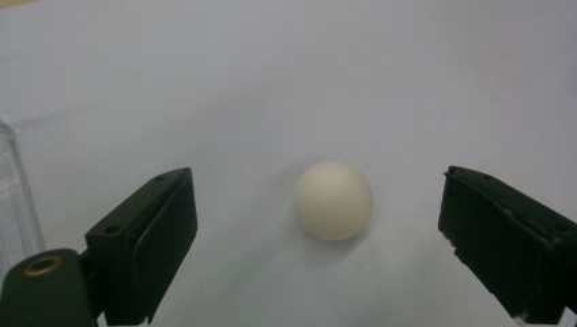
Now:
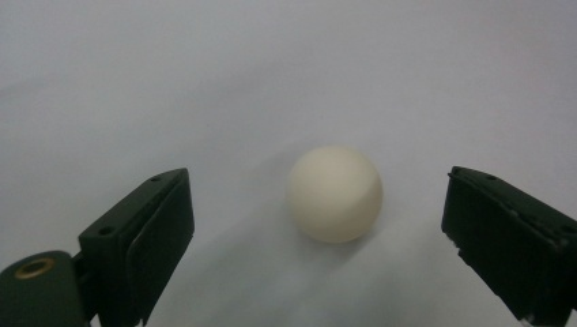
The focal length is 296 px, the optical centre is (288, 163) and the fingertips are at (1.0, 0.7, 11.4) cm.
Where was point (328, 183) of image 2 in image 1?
[328, 191]
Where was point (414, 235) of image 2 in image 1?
[404, 236]
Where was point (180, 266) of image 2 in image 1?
[185, 265]
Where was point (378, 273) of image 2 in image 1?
[373, 268]
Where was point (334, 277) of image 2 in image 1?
[333, 272]
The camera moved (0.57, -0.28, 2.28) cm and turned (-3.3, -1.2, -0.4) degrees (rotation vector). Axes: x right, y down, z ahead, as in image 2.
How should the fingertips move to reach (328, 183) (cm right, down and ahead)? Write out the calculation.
In image 1: (328, 191)
Lens distortion: small
Without the rotation = (328, 191) rotated by (3.3, 1.2, 0.4) degrees = (334, 174)
Disparity in y = 174 − 183 = -9 px, too small to triangulate
Estimated depth ≈ 10.8 cm
Right of the camera = (x − centre x) × depth ÷ focal length = (328 − 288) × 10.8 ÷ 296 = 1.5 cm
Down from the camera = (y − centre y) × depth ÷ focal length = (183 − 163) × 10.8 ÷ 296 = 0.7 cm
From the fingertips = (right, down, depth) − fingertips = (1.5, 0.7, 10.8) − (1.0, 0.7, 11.4) = (0.5, 0.0, -0.6) cm
Would closing now pinch that exact spot? yes
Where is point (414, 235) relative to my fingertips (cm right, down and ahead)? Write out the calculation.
In image 1: (404, 236)
Lens distortion: small
Without the rotation = (404, 236) rotated by (3.3, 1.2, 0.4) degrees = (409, 220)
Disparity in y = 220 − 235 = -15 px
Pixels from centre = 220 − 163 = 57 px
Depth = (focal length × move down − pixels from centre × move ahead) ÷ disparity = (296 × (-0.28) − 57 × 2.28) ÷ (-15) = (-82.88 − 129.96) ÷ (-15) = -212.84 ÷ (-15) = 14.2 cm
Right of the camera = (x − centre x) × depth ÷ focal length = (414 − 288) × 14.2 ÷ 296 = 6.0 cm
Down from the camera = (y − centre y) × depth ÷ focal length = (235 − 163) × 14.2 ÷ 296 = 3.5 cm
From the fingertips = (right, down, depth) − fingertips = (6.0, 3.5, 14.2) − (1.0, 0.7, 11.4) = (5.0, 2.8, 2.8) cm
Would closing now pinch that exact spot? no
